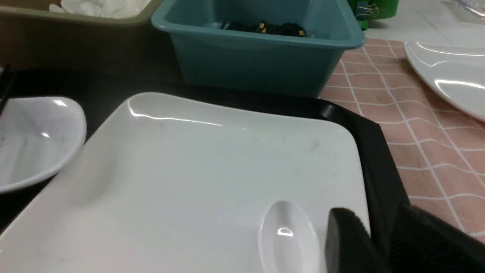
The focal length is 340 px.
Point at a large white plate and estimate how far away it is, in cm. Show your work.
Position in the image: (157, 202)
Opposite edges: (50, 183), (363, 183)
Size in pixels = 363 - 50 = 313 px
Physical size ~ 25.3 cm
Distance = focal length * physical size / size in pixels = 340 * 25.3 / 313 = 27.5 cm
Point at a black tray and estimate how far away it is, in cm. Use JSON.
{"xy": [100, 91], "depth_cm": 40.0}
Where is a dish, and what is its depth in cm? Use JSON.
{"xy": [43, 121], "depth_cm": 33.3}
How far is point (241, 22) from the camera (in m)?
0.610
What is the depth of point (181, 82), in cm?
43.5
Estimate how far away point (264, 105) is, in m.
0.404
